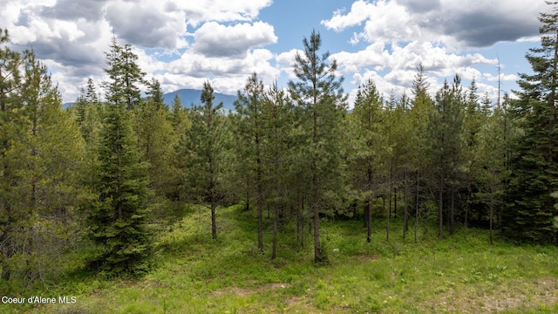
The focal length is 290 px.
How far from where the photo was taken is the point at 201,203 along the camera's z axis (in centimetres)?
2116

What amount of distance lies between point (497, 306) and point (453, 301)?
1.34m

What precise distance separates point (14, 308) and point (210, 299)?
7513mm

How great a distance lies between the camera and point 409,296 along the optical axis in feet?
37.2

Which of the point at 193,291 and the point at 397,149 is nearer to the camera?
the point at 193,291

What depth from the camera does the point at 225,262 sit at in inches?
690

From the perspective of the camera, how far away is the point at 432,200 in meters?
27.9

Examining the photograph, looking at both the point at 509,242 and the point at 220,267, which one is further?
the point at 509,242

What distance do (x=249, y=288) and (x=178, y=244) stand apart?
7.73 metres

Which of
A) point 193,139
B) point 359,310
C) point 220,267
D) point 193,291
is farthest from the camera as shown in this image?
point 193,139

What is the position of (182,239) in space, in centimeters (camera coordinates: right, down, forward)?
(-692, 592, 2089)

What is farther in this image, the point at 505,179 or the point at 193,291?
the point at 505,179

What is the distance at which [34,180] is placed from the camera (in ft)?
39.6

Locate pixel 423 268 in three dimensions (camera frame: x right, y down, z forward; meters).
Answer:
(7.44, 5.73, 14.99)

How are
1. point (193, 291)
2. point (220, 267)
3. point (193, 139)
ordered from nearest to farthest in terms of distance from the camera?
point (193, 291)
point (220, 267)
point (193, 139)

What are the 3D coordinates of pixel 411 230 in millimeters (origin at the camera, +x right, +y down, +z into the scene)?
(11049, 6163, 24312)

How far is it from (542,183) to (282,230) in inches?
758

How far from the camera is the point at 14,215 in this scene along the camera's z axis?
38.0 feet

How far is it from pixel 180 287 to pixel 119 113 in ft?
30.6

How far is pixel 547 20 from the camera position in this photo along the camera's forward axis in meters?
20.0

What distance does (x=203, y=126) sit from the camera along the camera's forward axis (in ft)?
66.2

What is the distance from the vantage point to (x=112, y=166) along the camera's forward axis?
15.0 meters

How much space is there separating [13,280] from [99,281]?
3.34 meters
